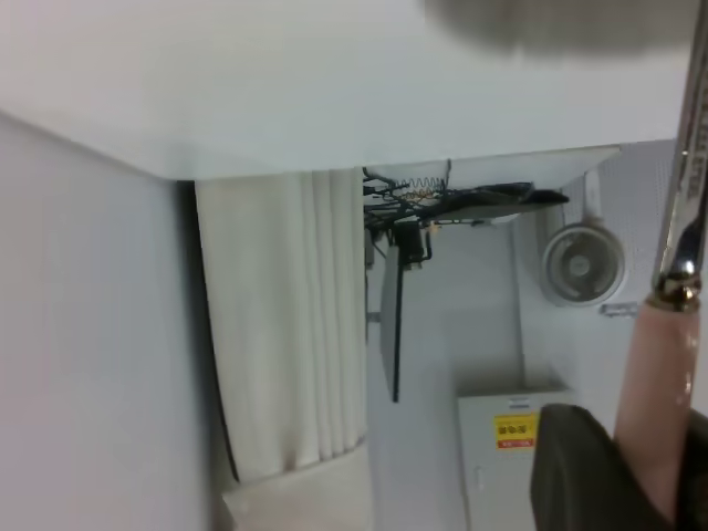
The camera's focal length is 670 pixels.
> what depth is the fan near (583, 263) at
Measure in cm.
I'd say 258.2cm.
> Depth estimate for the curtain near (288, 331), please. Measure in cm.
It's roughly 70.9cm from the lens.
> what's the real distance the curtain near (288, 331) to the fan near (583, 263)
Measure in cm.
Looks like 210.7cm.
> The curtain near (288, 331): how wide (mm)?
I'd put it at 175mm.
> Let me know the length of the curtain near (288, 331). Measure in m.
Best guess, 0.318m.
